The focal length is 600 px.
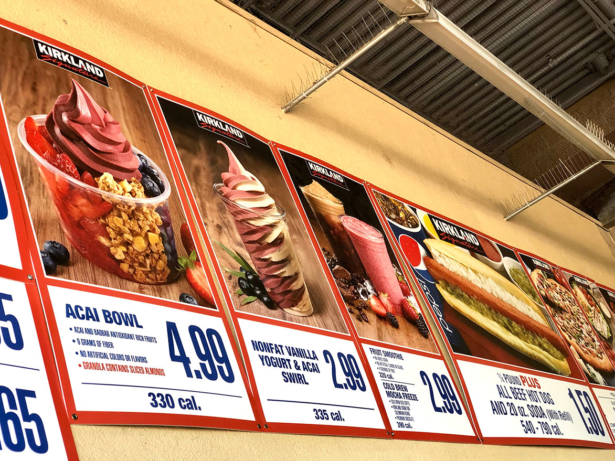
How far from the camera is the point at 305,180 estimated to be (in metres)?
3.16

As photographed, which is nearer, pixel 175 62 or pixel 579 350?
pixel 175 62

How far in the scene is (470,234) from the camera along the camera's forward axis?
14.3 feet

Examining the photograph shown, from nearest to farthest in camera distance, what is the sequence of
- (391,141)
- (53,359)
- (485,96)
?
(53,359), (391,141), (485,96)

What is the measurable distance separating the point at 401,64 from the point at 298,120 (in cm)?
222

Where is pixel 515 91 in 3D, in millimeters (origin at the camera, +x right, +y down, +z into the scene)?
(1299, -868, 3774)

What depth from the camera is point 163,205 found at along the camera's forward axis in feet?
7.32

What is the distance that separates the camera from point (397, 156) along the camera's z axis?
13.8 ft

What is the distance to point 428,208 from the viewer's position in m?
4.19

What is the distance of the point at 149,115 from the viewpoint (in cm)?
252

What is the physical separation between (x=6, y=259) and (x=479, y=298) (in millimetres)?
2879

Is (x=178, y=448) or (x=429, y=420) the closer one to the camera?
(x=178, y=448)

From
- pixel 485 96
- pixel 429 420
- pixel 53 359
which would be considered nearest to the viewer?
pixel 53 359

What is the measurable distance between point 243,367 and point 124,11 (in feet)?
5.79

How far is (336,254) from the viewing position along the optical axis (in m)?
2.96

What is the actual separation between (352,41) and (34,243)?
12.1 ft

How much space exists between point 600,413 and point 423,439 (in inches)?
81.2

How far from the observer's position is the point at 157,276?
202 cm

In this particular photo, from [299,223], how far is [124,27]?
1202 millimetres

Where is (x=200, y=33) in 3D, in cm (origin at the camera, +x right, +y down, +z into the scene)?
(-56, -103, 315)

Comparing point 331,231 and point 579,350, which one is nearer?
point 331,231

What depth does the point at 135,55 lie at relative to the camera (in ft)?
8.93

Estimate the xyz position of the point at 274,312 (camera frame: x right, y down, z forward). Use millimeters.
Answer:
(-128, 320, 2359)
